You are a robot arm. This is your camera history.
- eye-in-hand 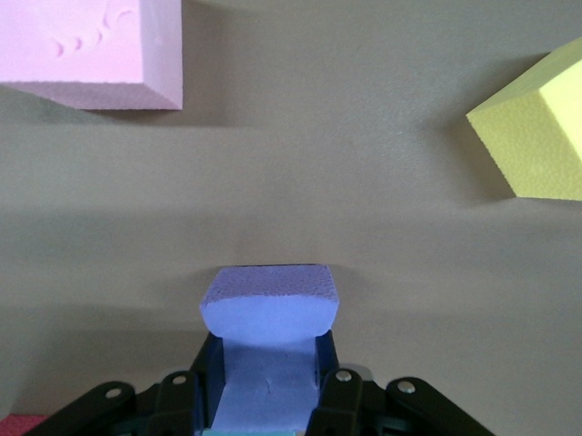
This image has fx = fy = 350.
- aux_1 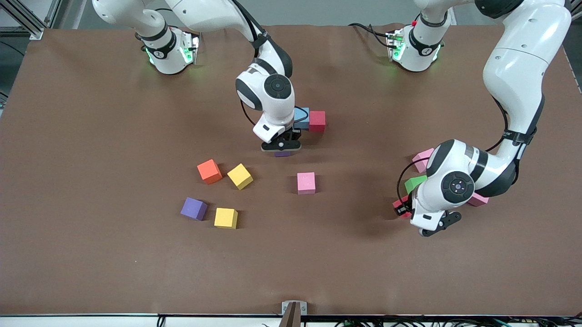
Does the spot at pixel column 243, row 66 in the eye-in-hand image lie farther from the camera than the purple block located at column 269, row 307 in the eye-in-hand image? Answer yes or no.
Yes
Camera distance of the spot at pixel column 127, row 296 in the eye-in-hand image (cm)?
Roughly 21.2 cm
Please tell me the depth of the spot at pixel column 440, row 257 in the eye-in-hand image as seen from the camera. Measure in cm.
Roughly 21.4 cm
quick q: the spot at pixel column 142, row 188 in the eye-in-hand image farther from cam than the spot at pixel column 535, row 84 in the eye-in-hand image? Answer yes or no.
Yes
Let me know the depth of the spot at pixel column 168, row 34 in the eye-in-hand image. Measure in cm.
Roughly 17.4 cm
